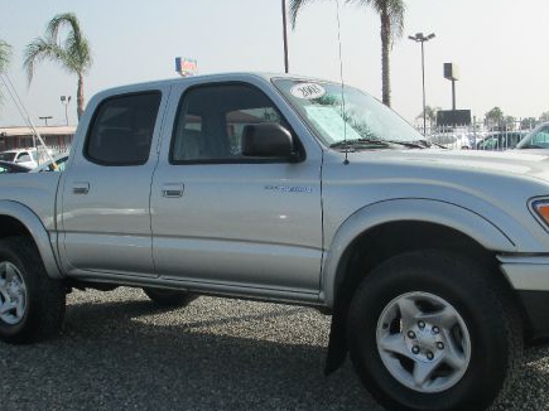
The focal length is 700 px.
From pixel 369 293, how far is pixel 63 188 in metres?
2.61

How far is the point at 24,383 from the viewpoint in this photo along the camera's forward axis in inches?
176

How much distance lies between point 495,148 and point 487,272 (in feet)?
60.5

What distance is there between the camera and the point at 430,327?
137 inches

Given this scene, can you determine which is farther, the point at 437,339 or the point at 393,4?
the point at 393,4

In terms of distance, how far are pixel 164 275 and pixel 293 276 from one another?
105 cm

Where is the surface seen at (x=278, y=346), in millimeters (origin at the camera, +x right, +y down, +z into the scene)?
(29, 1045, 5154)

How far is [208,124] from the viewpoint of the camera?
180 inches

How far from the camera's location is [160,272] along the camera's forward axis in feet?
15.2

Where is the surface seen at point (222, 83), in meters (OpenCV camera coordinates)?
(-0.33, -0.79, 4.54)

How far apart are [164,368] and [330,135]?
76.2 inches

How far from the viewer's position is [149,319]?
6217mm

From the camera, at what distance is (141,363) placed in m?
4.84

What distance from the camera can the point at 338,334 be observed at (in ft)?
12.6

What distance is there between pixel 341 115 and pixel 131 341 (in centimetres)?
250

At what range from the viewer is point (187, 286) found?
14.8 ft

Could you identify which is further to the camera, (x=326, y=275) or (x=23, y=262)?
(x=23, y=262)

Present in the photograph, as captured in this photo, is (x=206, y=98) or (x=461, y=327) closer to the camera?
(x=461, y=327)

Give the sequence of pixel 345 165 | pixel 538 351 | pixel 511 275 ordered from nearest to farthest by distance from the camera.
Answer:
pixel 511 275 → pixel 345 165 → pixel 538 351

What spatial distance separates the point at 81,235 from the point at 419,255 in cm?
259

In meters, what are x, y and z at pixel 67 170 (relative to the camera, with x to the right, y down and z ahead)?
(-1.52, -0.25, 5.17)

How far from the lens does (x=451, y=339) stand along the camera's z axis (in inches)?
136

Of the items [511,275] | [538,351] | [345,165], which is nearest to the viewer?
[511,275]
